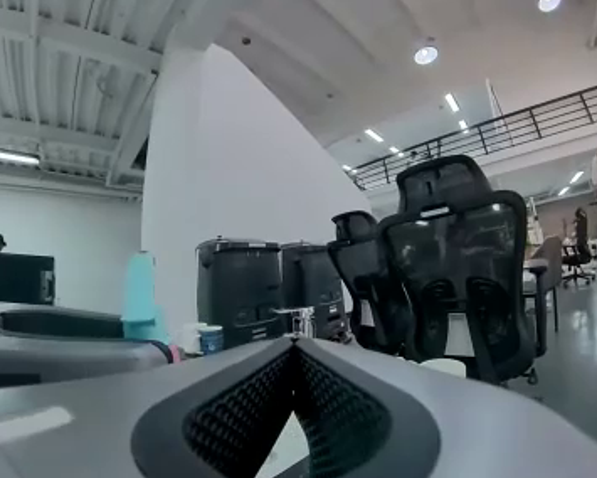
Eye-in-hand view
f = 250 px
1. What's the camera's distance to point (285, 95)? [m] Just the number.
6.314
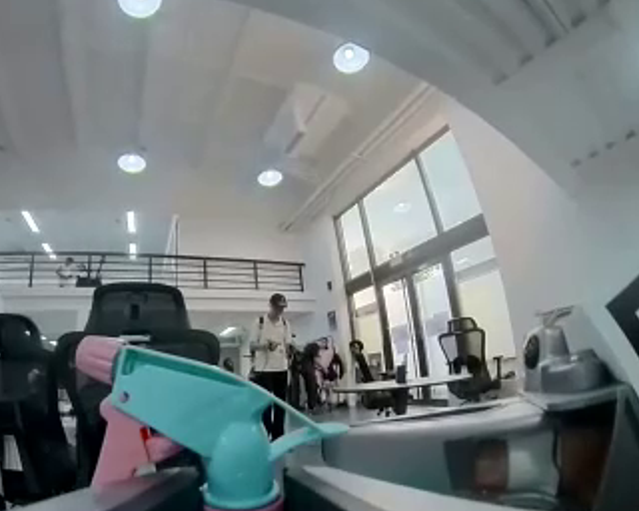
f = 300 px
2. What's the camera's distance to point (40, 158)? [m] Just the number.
4.515
